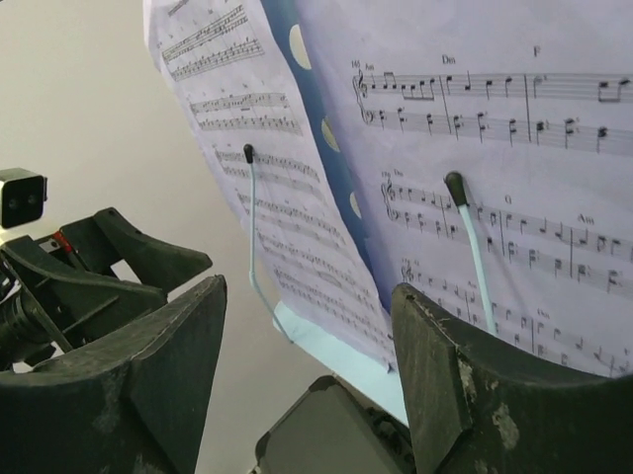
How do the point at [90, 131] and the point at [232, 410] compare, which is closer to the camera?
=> The point at [90, 131]
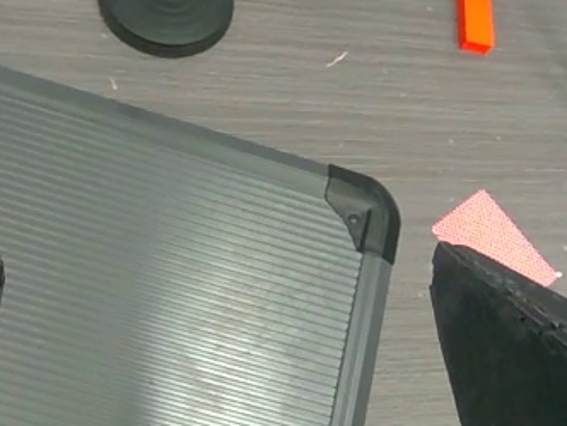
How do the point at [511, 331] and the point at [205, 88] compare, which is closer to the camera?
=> The point at [511, 331]
